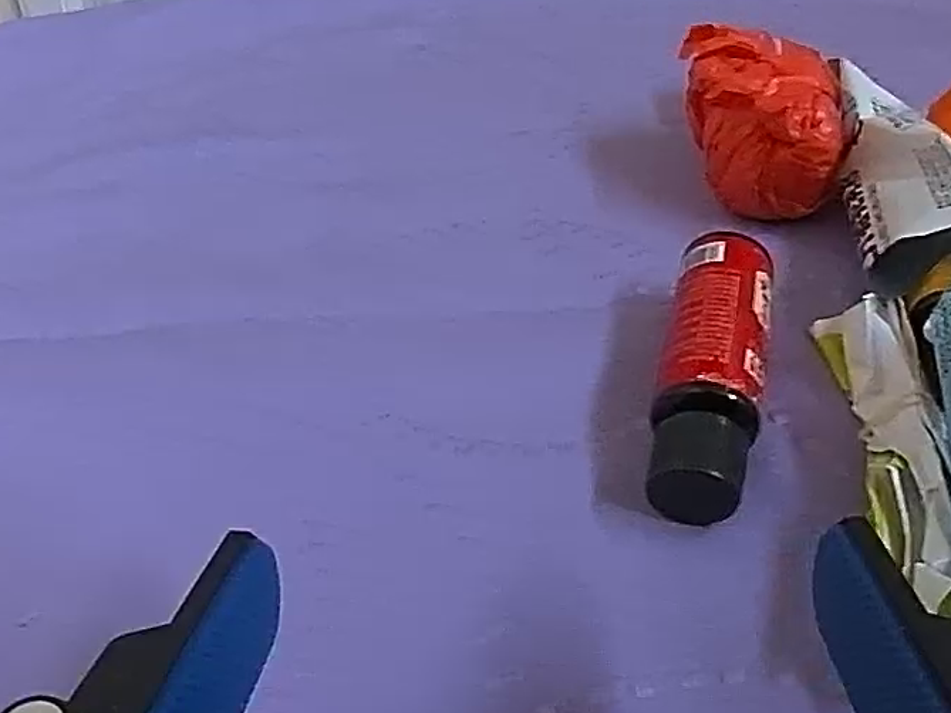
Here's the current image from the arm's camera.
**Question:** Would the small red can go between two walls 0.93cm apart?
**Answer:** No.

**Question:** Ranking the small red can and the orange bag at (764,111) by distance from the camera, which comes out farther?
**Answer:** The orange bag.

